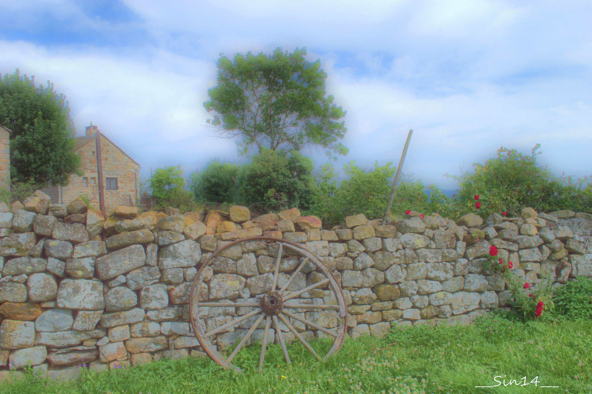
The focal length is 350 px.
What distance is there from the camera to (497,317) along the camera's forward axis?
4789 mm

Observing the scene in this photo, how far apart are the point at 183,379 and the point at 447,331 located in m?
3.13

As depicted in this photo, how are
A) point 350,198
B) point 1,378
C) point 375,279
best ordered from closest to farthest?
1. point 1,378
2. point 375,279
3. point 350,198

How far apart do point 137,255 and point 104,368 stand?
1150 millimetres

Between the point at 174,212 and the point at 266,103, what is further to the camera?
the point at 266,103

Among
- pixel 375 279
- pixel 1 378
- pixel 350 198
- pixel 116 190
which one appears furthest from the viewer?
pixel 116 190

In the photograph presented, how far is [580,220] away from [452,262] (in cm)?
260

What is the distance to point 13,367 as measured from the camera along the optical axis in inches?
128

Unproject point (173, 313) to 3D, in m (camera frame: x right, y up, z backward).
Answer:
(-1.29, -1.22, -3.64)

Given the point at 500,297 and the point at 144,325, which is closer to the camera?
the point at 144,325

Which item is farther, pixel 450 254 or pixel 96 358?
pixel 450 254

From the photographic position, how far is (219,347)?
149 inches

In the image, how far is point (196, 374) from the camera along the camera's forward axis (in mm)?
3299

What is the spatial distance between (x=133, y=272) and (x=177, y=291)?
1.61 ft

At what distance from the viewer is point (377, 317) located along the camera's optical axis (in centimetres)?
443

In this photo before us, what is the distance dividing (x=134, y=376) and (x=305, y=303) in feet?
6.21

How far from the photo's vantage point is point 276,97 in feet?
64.6

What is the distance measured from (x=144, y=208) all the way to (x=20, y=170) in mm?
7784

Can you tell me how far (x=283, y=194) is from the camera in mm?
13070

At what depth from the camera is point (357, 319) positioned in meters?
4.34

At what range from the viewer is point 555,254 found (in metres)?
5.46

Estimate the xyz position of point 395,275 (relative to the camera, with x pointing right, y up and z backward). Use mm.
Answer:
(1296, -1019, -4520)

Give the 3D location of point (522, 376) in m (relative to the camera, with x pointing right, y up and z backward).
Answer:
(2.13, -1.69, -3.28)
